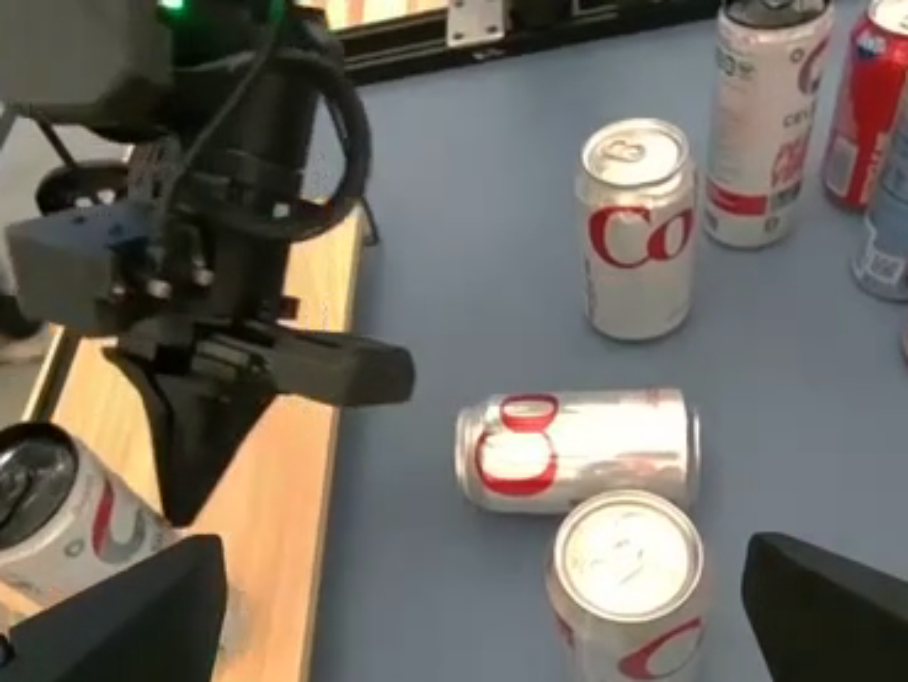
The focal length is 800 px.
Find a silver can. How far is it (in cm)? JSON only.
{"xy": [636, 163], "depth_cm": 43.1}
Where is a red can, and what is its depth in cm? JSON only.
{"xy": [899, 18], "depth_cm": 44.6}
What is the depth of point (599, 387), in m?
0.496
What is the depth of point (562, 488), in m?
0.409
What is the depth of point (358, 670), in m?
0.421
